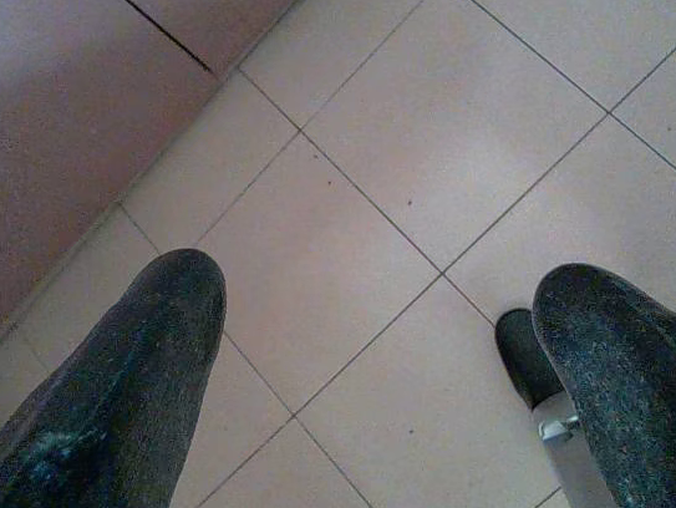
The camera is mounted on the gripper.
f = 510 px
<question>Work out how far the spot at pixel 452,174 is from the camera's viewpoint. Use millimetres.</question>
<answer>It's about 645 mm away.</answer>
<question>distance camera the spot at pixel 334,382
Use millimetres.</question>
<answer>It's roughly 676 mm from the lens.</answer>
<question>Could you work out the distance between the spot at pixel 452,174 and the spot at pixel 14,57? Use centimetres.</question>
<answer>Around 49.5 cm, point to point.</answer>
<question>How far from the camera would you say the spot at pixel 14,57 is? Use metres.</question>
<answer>0.484 m, roughly.</answer>
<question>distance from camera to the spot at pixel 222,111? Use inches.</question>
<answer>It's about 29.0 in away.</answer>
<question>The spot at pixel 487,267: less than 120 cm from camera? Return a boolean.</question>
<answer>True</answer>
